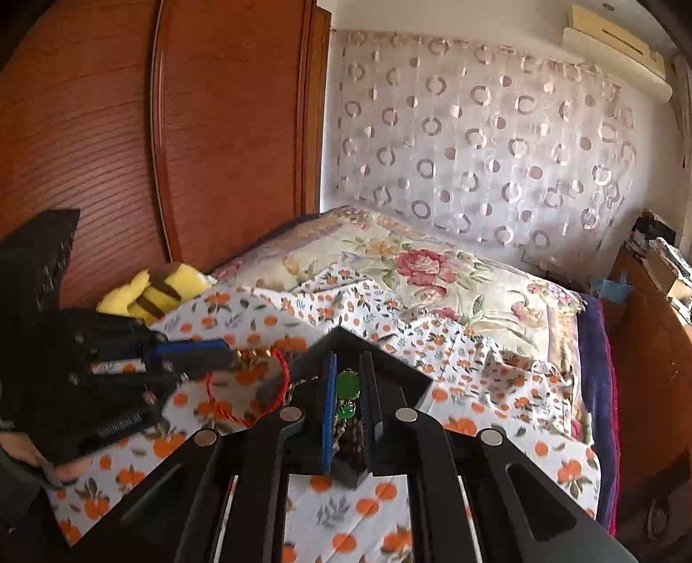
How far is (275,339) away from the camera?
1.205 feet

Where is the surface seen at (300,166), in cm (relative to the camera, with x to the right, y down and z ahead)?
(-22.6, -56.8, 126.3)

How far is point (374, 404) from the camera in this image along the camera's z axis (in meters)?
0.084

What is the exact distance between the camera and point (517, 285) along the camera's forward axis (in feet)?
3.331

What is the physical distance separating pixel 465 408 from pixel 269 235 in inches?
43.56

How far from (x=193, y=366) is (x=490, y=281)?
1127 mm

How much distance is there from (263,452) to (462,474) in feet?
0.193

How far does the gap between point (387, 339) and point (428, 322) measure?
0.153 metres

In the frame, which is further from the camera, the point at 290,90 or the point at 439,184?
the point at 439,184

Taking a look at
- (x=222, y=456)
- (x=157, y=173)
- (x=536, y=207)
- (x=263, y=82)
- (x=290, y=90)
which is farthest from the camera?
(x=536, y=207)

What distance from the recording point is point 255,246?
1089 mm

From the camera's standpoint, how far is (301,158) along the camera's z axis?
1.244m

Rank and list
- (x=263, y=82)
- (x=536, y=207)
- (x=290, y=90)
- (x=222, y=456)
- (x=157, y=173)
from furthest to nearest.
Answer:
(x=536, y=207), (x=290, y=90), (x=263, y=82), (x=157, y=173), (x=222, y=456)

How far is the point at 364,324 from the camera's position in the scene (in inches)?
30.02

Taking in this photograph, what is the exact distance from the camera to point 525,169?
1456 millimetres

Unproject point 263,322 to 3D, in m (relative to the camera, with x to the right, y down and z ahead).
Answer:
(-0.123, 0.060, 0.396)

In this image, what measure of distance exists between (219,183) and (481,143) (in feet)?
5.370

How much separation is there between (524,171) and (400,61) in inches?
46.54

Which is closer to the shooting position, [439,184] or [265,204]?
[265,204]

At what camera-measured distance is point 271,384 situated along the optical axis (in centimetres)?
24.9

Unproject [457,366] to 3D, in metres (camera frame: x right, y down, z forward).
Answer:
(0.296, 0.223, 0.663)

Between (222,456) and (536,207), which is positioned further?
(536,207)

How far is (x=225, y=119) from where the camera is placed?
80.2 cm
